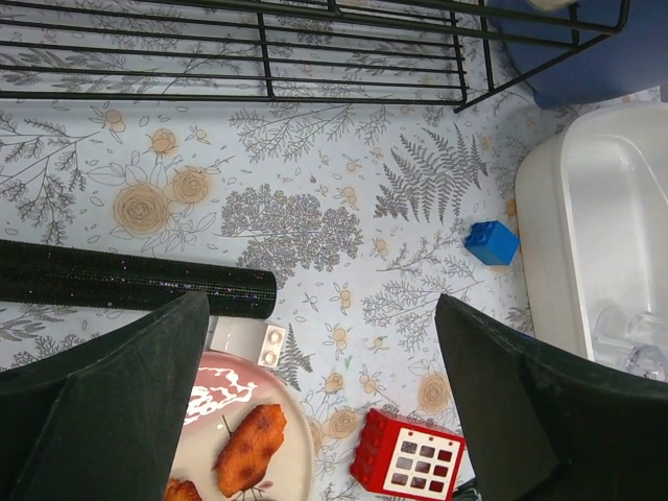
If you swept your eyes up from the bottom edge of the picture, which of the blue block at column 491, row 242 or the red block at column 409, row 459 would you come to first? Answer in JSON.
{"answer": "the red block"}

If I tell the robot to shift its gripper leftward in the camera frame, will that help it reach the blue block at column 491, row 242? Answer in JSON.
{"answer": "no"}

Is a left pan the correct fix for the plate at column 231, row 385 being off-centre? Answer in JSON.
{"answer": "yes"}

